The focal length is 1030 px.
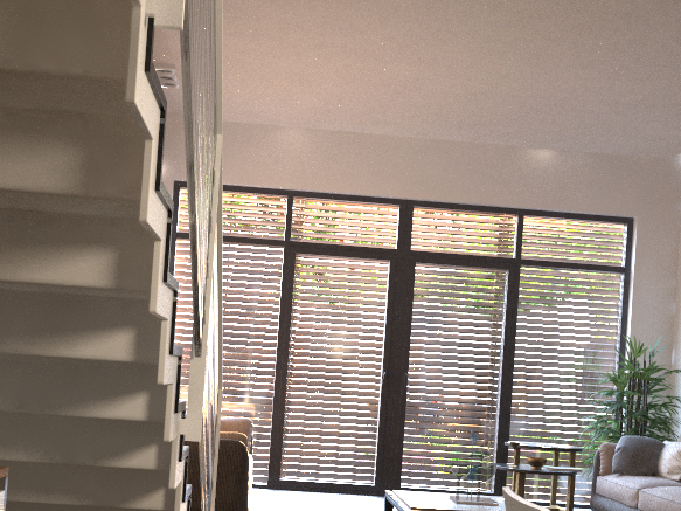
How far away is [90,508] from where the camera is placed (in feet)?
12.5

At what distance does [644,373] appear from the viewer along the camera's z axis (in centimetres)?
939

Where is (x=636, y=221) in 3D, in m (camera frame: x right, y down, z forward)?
(2.92, -0.33, 10.33)

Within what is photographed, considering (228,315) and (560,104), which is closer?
(560,104)

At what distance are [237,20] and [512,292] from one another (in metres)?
4.44

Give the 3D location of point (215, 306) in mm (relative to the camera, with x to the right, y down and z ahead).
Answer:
(-477, 197, 3945)

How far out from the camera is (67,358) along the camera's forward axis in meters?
2.72

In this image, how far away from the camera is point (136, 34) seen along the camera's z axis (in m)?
1.88

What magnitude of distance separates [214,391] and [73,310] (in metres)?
1.62

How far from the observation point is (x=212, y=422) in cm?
426

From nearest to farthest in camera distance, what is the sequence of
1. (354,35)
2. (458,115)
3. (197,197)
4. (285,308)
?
1. (197,197)
2. (354,35)
3. (458,115)
4. (285,308)

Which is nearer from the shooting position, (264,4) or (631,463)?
(264,4)

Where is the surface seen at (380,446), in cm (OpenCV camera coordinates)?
(39, 185, 996)

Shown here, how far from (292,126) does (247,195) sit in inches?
34.7

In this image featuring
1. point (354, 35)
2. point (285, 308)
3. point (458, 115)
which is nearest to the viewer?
point (354, 35)

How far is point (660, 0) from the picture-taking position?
6.14 m

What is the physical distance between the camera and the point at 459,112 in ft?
29.2

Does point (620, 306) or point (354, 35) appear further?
point (620, 306)

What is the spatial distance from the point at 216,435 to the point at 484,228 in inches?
239

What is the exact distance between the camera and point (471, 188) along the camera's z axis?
10.2 metres

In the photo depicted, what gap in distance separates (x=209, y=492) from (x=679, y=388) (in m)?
6.68

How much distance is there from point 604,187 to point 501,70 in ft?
10.1

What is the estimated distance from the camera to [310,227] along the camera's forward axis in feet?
33.6
